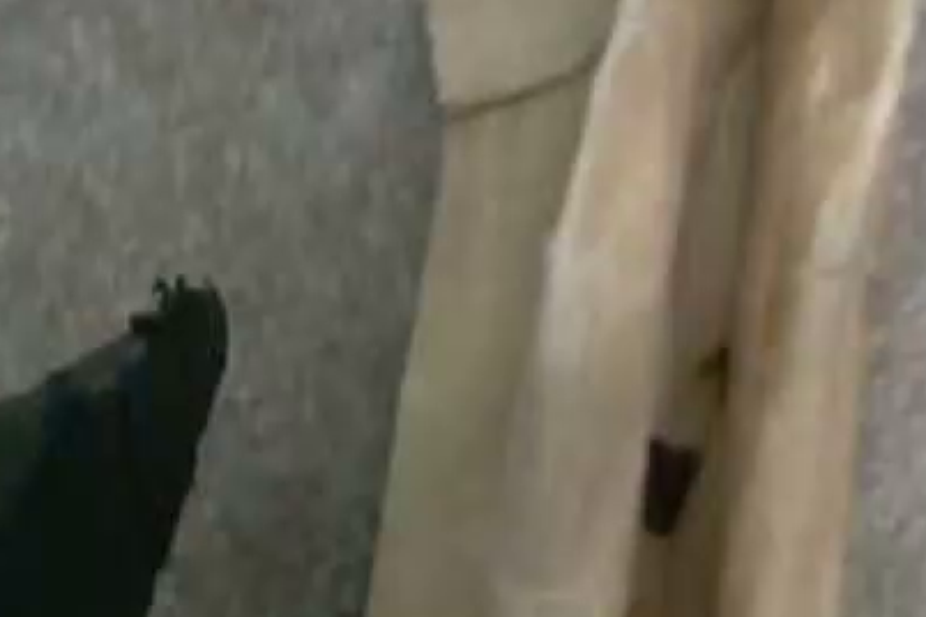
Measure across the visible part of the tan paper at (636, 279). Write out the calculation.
True size ≈ 6.0 cm
Endpoints: (429, 262), (862, 299)
Size in pixels = √((862 − 429)² + (299 − 262)²) = 435 px
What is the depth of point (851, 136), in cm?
14.0
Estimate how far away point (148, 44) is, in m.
0.15
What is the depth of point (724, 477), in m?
0.14
